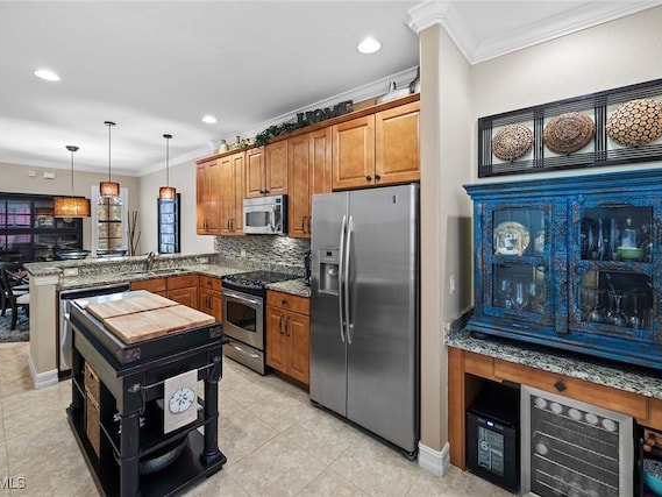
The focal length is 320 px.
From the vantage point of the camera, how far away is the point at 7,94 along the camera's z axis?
3211 millimetres

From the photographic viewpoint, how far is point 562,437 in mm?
1836

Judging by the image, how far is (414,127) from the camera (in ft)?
7.89

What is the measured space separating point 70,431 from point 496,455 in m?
3.01

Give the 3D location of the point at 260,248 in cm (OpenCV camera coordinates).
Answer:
(-99, 0, 443)

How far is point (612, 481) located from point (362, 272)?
170 cm

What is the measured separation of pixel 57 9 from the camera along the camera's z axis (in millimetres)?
1984

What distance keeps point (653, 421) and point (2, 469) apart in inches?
144

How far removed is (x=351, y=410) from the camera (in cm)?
248

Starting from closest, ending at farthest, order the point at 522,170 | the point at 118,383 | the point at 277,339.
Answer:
the point at 118,383
the point at 522,170
the point at 277,339

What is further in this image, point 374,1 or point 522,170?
point 522,170

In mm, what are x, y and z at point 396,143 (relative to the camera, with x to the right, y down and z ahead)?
(498, -809, 2511)

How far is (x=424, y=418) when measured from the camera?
7.03ft

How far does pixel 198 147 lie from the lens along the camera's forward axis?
546 centimetres

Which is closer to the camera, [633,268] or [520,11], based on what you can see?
[633,268]

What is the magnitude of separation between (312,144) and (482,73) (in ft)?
4.98

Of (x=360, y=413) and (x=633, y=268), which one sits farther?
(x=360, y=413)

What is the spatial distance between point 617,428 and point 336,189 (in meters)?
2.37

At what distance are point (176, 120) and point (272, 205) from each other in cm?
189

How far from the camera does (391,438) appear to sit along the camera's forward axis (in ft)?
7.40

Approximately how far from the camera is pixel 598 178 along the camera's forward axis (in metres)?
1.74

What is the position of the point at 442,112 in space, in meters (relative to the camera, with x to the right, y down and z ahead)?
(0.70, -0.86, 2.08)

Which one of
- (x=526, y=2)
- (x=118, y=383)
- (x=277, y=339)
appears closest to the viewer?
(x=118, y=383)
